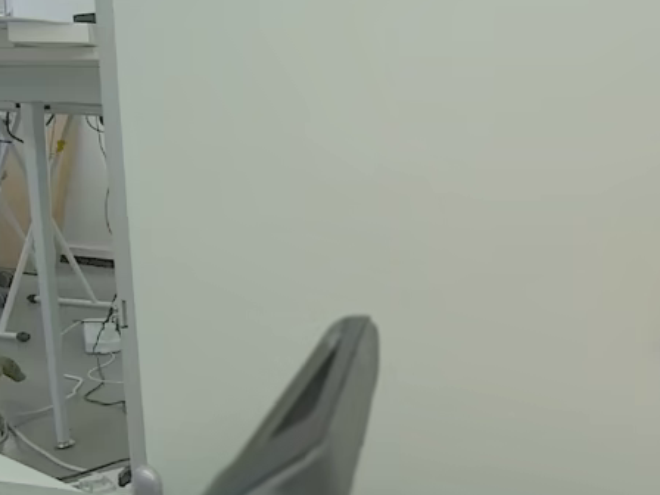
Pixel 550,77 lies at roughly 602 millimetres from the camera.
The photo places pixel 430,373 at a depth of 716 millimetres.
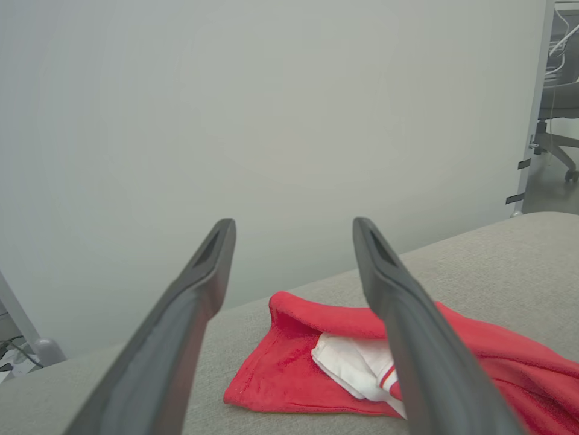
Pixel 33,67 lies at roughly 417 millimetres from the camera.
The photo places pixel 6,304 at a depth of 545 millimetres.
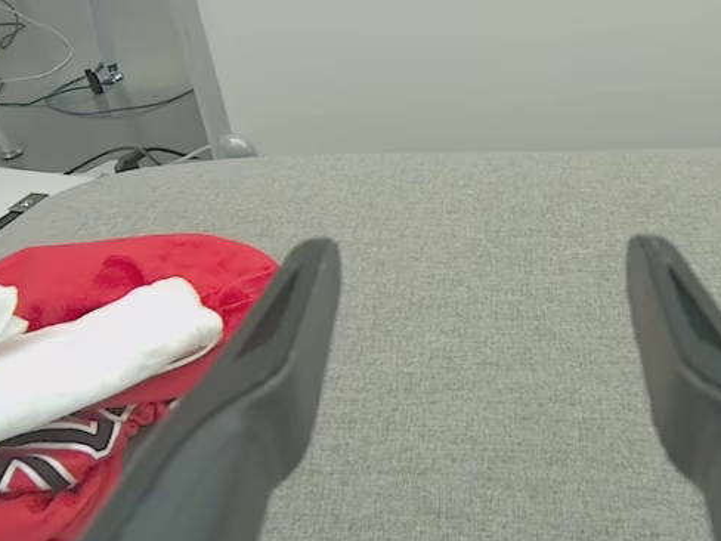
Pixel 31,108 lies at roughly 1605 millimetres from the camera.
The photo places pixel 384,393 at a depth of 301 millimetres.
